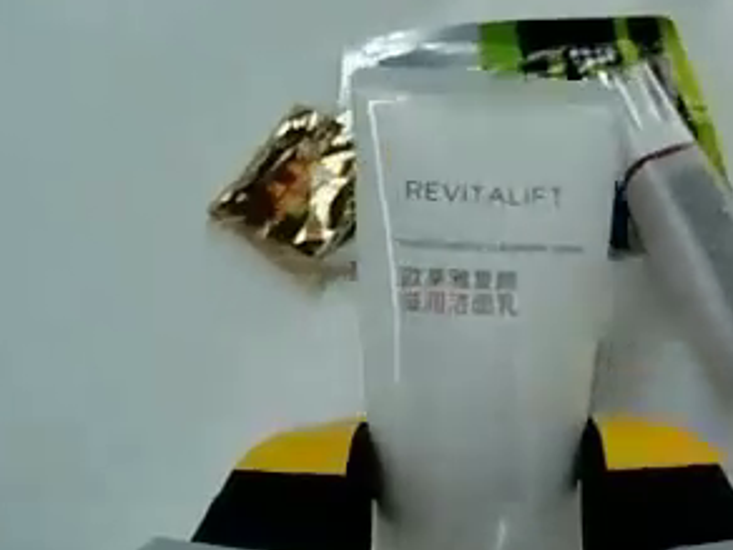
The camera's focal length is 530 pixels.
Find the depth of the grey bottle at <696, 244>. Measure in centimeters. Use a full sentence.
The grey bottle at <696, 244> appears at a camera distance of 13.8 centimeters.
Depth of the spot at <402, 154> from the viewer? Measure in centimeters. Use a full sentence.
Seen from the camera, the spot at <402, 154> lies at a depth of 8.5 centimeters.
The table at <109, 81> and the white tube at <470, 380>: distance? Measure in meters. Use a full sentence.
Taking depth into account, the table at <109, 81> and the white tube at <470, 380> are 0.284 meters apart.
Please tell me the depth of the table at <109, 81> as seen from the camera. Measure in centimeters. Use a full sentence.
In this image, the depth of the table at <109, 81> is roughly 27.8 centimeters.
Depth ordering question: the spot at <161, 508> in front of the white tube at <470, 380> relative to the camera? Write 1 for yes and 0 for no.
0
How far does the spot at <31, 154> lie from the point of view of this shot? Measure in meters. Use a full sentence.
Along the camera's viewing axis, the spot at <31, 154> is 0.274 meters out.
